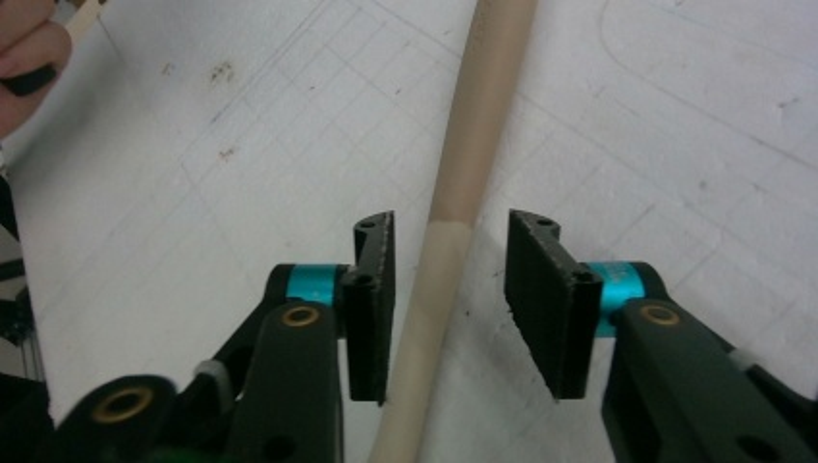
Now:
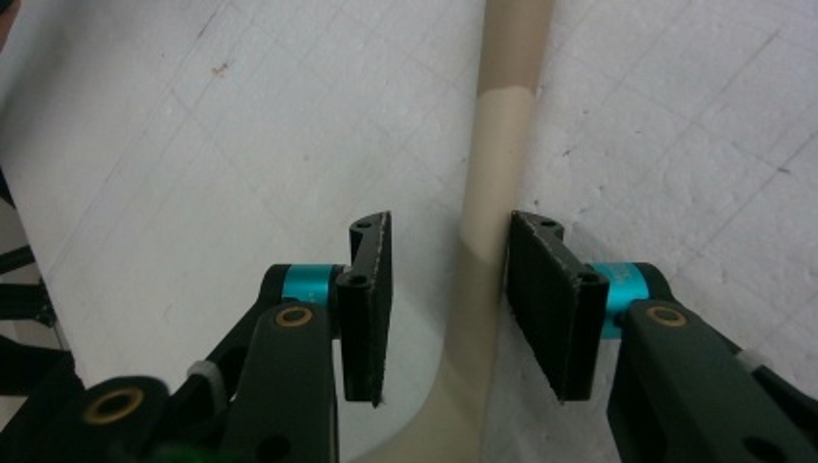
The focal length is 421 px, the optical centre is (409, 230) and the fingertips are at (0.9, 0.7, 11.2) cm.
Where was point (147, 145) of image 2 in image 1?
[153, 208]
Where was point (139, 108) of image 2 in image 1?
[150, 175]
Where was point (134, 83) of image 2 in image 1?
[149, 152]
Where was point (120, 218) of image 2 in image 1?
[117, 271]
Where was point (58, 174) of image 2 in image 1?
[66, 221]
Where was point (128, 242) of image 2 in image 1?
[121, 293]
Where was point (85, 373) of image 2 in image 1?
[59, 414]
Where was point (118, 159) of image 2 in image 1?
[124, 216]
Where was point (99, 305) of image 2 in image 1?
[84, 349]
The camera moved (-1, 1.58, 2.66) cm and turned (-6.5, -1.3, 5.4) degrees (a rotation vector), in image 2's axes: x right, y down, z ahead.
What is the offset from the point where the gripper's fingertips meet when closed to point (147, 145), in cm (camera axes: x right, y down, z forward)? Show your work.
Same point in image 1: (153, 208)
Lens distortion: small
With the camera's turn undone = (153, 208) rotated by (6.5, 1.3, -5.4) degrees = (160, 184)
Parallax in y = 184 - 145 = 39 px
Pixels from centre = 184 - 230 = -46 px
Depth = (focal length × move down - pixels from centre × move ahead) / parallax = (421 × 1.58 - (-46) × 2.66) / 39 = (665.18 - (-122.36)) / 39 = 787.54 / 39 = 20.2 cm
Right of the camera = (x - centre x) × depth / focal length = (147 - 409) × 20.2 / 421 = -12.6 cm
Down from the camera = (y - centre y) × depth / focal length = (145 - 230) × 20.2 / 421 = -4.1 cm
From the fingertips = (right, down, depth) - fingertips = (-12.6, -4.1, 20.2) - (0.9, 0.7, 11.2) = (-13.5, -4.8, 9.0) cm
Would closing now pinch that exact spot? no
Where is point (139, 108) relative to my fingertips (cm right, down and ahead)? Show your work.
Same point in image 1: (150, 175)
Lens distortion: small
With the camera's turn undone = (150, 175) rotated by (6.5, 1.3, -5.4) degrees = (152, 151)
Parallax in y = 151 - 108 = 43 px
Pixels from centre = 151 - 230 = -79 px
Depth = (focal length × move down - pixels from centre × move ahead) / parallax = (421 × 1.58 - (-79) × 2.66) / 43 = (665.18 - (-210.14)) / 43 = 875.32 / 43 = 20.4 cm
Right of the camera = (x - centre x) × depth / focal length = (139 - 409) × 20.4 / 421 = -13.1 cm
Down from the camera = (y - centre y) × depth / focal length = (108 - 230) × 20.4 / 421 = -5.9 cm
From the fingertips = (right, down, depth) - fingertips = (-13.1, -5.9, 20.4) - (0.9, 0.7, 11.2) = (-14.0, -6.6, 9.2) cm
Would closing now pinch that exact spot? no
